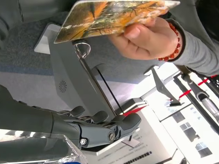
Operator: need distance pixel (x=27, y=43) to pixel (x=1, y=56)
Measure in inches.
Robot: 9.4 in
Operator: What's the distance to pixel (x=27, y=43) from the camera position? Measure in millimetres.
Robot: 1204 mm
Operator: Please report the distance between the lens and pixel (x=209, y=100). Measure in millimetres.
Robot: 1591 mm
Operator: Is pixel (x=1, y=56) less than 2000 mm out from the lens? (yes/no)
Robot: Yes
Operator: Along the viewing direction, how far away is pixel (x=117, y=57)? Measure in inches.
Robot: 90.5 in
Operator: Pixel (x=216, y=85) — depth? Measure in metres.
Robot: 1.576 m
